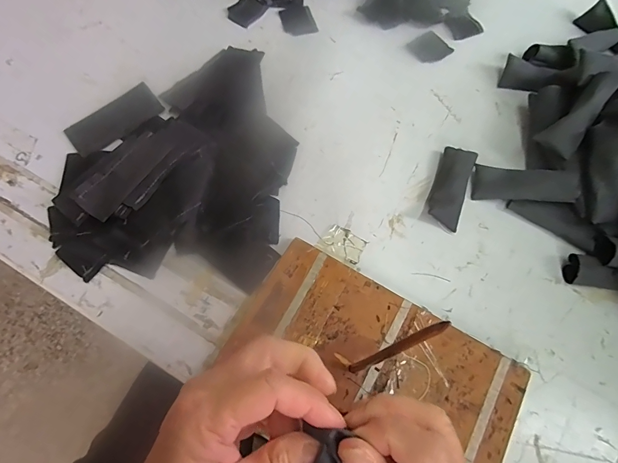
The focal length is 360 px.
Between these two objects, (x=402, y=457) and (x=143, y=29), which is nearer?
(x=402, y=457)

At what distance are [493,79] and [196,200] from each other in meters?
0.442

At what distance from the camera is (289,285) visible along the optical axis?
380 mm

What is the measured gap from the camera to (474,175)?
1.468 feet

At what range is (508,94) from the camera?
50.7 centimetres

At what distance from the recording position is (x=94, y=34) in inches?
20.44

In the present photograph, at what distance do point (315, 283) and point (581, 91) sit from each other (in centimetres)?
39.1

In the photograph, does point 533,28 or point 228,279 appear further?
point 533,28

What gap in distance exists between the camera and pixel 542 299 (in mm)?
400

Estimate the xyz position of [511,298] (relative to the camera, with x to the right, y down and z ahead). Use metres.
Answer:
(0.221, 0.073, 0.399)

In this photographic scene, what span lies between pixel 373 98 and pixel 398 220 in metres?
0.180

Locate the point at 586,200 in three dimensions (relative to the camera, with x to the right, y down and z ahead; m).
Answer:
(0.311, -0.035, 0.410)

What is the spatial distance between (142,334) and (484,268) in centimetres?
37.4

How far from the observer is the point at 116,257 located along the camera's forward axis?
0.380 meters

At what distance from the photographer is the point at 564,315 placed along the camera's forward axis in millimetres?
397

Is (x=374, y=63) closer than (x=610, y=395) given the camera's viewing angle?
No

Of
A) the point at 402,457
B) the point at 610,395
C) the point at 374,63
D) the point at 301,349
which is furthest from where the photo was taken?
the point at 374,63

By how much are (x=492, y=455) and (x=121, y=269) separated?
405 mm

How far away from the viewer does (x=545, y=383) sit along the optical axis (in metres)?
0.368

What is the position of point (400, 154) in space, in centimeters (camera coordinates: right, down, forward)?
(11.6, -9.9, 46.3)

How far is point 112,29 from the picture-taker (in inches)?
20.48

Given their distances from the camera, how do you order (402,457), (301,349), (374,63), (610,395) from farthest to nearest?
(374,63) → (610,395) → (301,349) → (402,457)

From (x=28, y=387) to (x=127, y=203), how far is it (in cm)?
102.1
